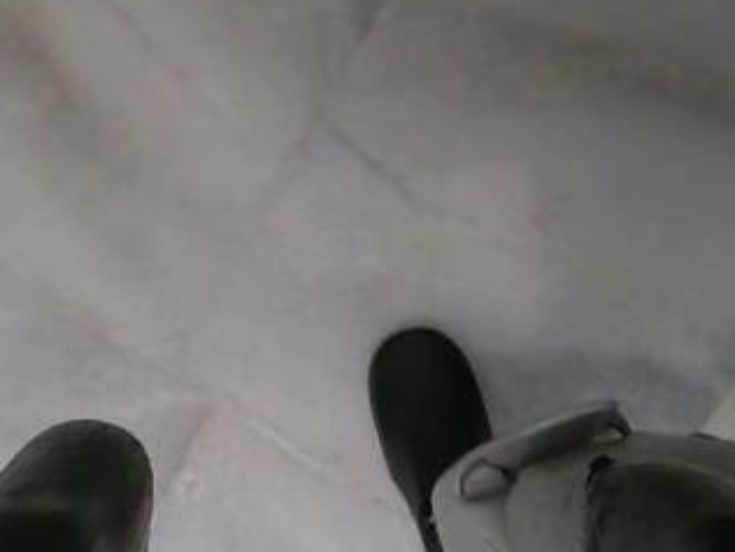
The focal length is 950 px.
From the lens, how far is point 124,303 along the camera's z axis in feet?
2.07

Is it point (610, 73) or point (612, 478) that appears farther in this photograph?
point (610, 73)

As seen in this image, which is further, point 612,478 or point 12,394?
point 12,394

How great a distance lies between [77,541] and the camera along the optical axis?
70 millimetres

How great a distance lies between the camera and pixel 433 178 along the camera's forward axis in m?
0.63

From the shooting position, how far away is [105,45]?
631 millimetres

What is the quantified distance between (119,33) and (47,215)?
12.9cm

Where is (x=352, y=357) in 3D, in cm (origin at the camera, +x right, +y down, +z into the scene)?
(-1.1, 5.5, 63.3)

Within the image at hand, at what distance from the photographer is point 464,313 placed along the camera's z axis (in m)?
0.63

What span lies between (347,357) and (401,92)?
0.18 metres

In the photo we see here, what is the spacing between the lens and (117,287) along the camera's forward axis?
2.073 ft

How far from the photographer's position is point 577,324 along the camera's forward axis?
633 millimetres

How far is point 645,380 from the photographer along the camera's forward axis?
0.63 meters

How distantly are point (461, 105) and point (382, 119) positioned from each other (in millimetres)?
51

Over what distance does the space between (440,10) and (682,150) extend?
7.00 inches

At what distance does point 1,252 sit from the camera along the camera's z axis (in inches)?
24.89

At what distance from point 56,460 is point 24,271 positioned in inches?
23.05

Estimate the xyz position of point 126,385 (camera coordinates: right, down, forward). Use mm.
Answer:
(-165, 75, 632)

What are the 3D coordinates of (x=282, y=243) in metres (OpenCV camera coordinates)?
(-0.057, -0.021, 0.632)

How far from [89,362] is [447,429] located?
24.7cm
